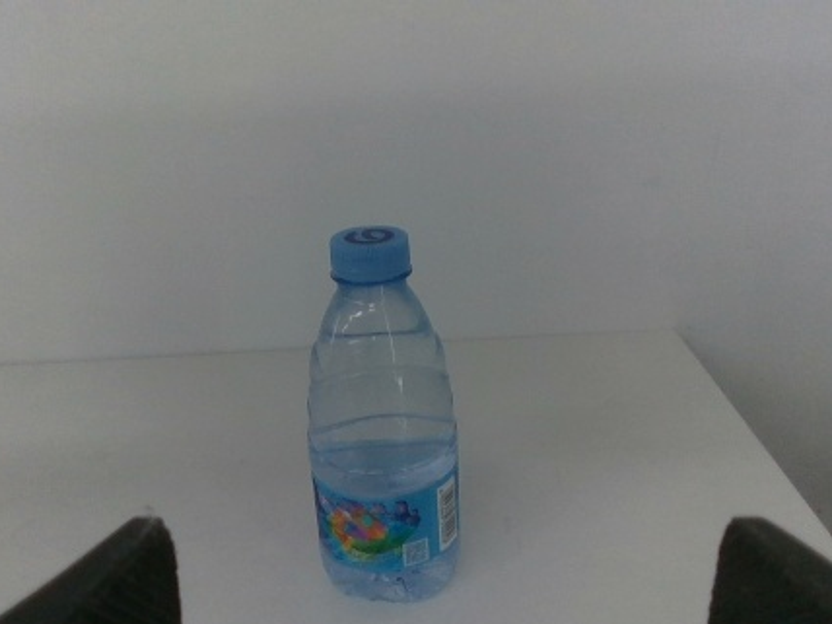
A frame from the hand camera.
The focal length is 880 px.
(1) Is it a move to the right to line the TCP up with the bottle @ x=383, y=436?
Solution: nope
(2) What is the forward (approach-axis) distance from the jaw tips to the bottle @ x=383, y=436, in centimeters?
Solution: 23 cm
